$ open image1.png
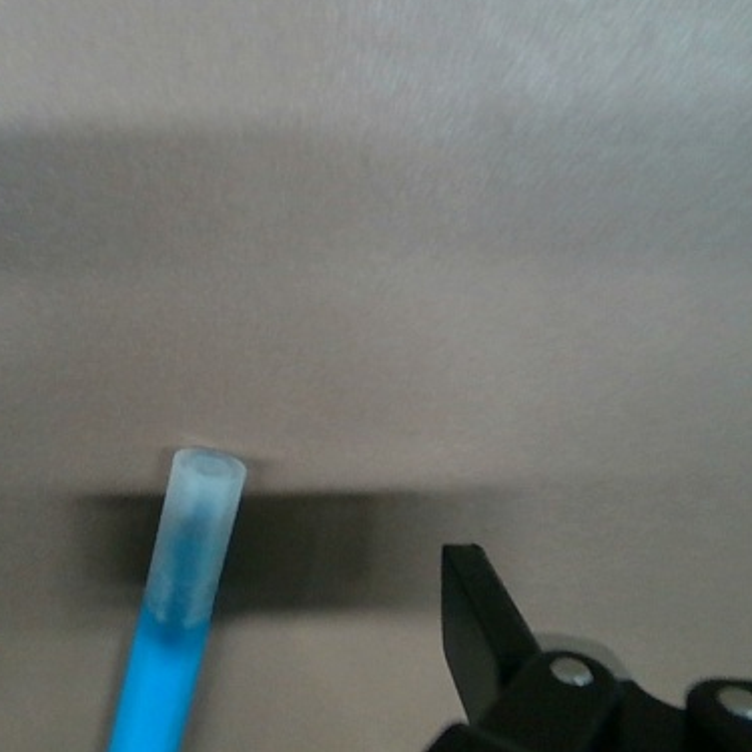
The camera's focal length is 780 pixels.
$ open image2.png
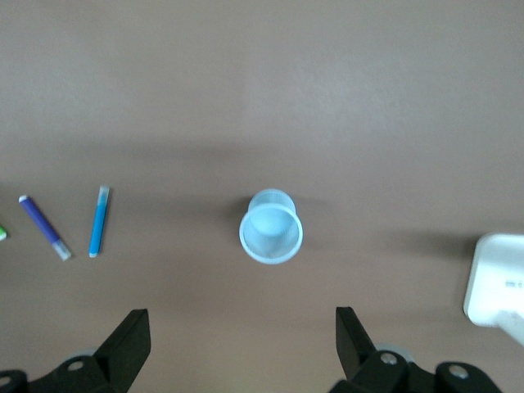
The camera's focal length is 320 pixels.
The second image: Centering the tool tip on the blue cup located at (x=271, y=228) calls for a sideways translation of 27 millimeters to the right.
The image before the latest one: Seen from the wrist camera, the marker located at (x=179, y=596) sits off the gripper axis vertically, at 8 millimeters down.
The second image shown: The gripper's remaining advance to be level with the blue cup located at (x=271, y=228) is 377 millimeters.
